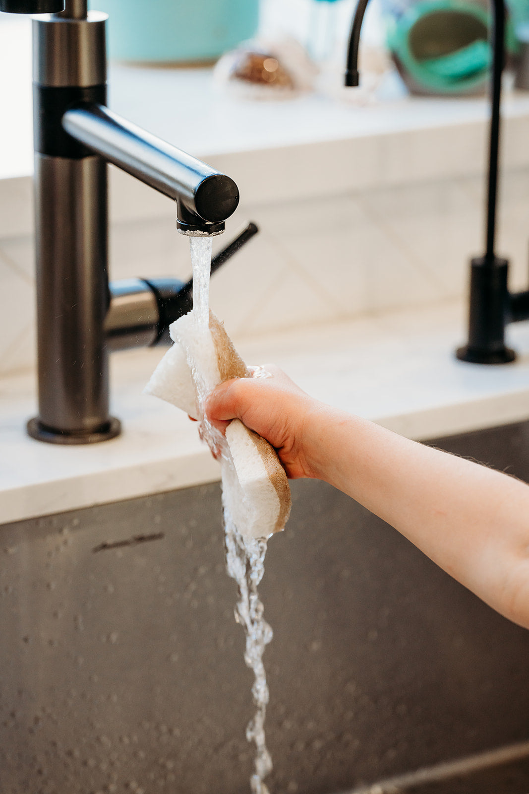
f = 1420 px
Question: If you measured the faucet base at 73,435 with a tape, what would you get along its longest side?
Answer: It measures roughly 5.4 centimeters.

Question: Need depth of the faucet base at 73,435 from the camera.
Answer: It's roughly 82.5 centimeters from the lens.

